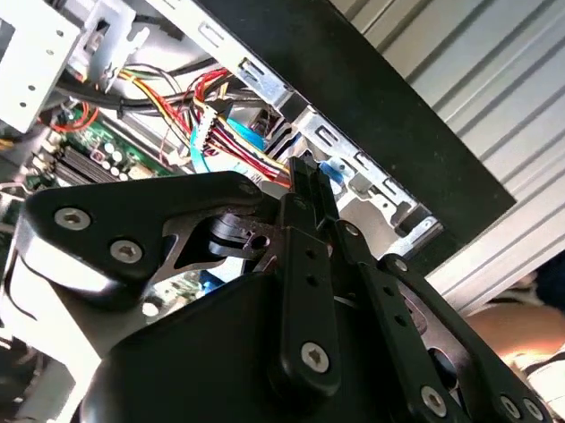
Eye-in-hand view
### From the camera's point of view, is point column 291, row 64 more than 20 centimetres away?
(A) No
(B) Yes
(A)

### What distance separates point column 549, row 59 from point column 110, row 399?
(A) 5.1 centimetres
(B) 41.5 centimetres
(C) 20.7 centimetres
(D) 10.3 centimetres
(B)

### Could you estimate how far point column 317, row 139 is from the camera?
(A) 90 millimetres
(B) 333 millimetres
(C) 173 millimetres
(C)

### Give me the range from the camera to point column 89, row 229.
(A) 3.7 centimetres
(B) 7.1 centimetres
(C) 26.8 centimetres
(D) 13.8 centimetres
(B)

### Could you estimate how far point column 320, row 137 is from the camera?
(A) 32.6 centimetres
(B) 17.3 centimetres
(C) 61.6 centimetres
(B)

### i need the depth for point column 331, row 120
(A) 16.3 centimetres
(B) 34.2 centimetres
(A)

